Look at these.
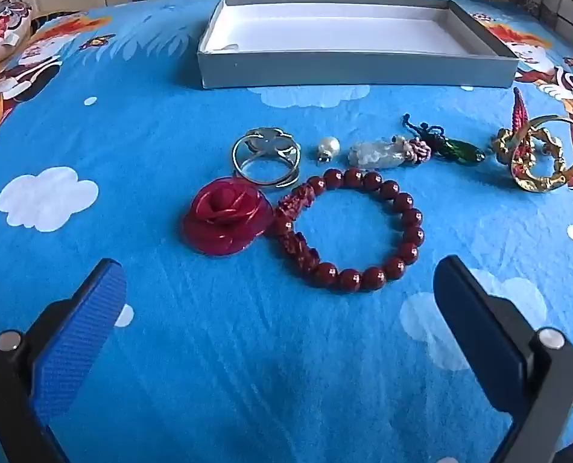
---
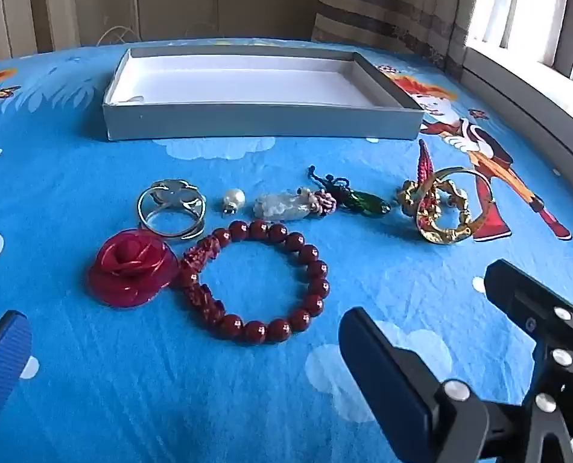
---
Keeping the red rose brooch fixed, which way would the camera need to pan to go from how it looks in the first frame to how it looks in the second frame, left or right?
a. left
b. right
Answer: b
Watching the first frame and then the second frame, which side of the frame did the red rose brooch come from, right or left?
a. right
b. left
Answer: a
